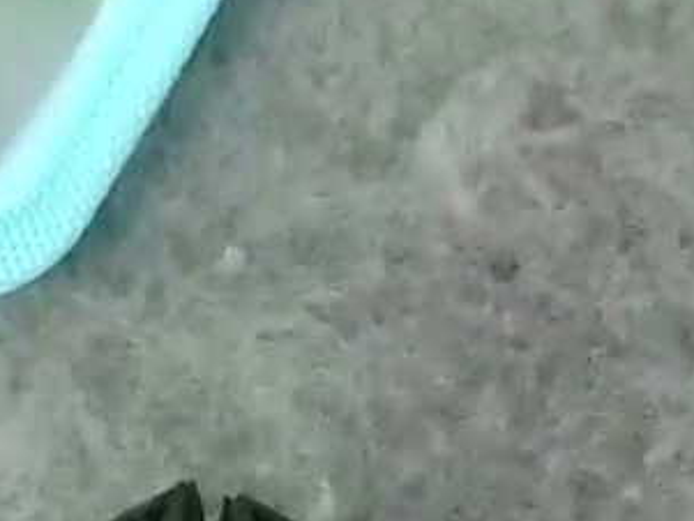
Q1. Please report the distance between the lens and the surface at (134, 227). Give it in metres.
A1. 0.142 metres

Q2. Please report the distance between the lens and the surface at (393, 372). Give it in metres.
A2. 0.145 metres

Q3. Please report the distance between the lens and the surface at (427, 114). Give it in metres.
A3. 0.155 metres

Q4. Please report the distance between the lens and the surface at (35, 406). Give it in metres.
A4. 0.134 metres

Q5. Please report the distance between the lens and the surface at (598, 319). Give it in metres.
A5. 0.154 metres

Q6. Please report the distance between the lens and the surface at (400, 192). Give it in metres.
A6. 0.151 metres

